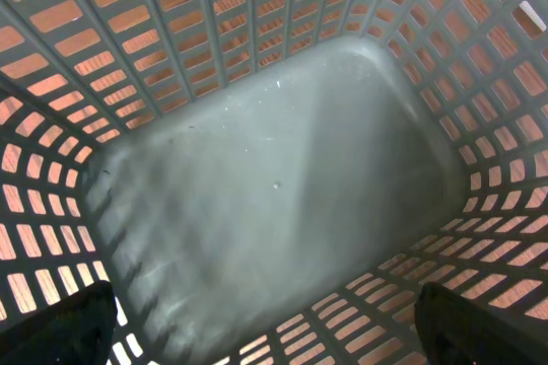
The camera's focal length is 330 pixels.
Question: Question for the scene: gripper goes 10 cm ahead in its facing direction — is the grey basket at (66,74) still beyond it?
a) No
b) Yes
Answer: b)

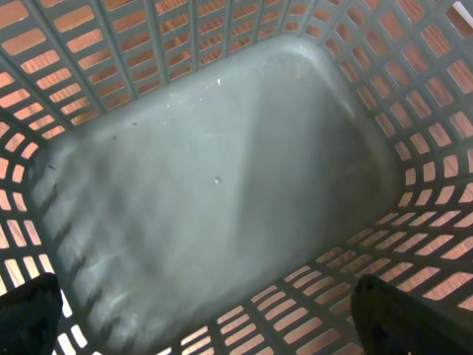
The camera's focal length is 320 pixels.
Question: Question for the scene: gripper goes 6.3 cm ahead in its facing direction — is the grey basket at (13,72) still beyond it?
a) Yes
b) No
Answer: a)

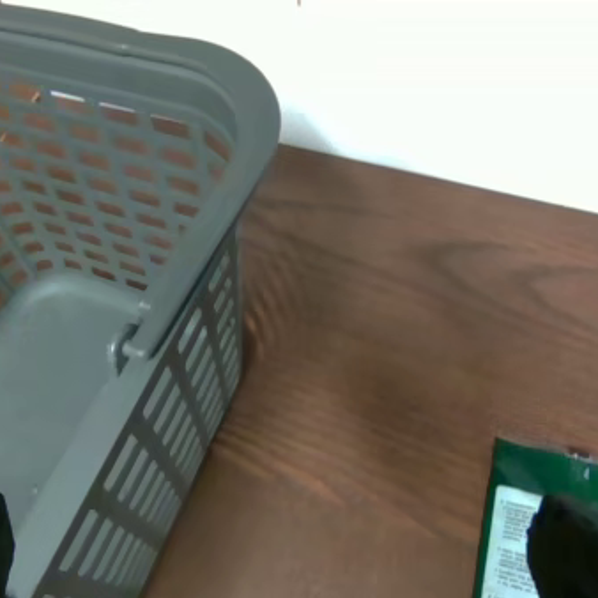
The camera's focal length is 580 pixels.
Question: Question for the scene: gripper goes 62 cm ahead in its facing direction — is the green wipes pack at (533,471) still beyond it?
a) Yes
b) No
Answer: b)

